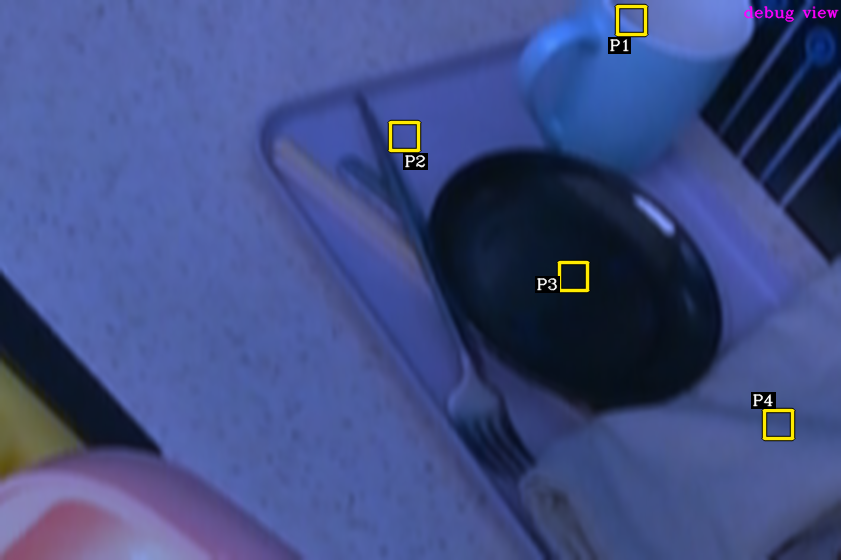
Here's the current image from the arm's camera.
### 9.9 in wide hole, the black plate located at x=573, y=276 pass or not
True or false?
True.

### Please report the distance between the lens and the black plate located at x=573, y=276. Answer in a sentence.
The camera is 23 in from the black plate located at x=573, y=276.

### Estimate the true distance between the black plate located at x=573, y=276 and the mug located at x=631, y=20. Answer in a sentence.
They're about 5 in apart.

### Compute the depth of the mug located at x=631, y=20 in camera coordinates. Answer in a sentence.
The depth is 24 in.

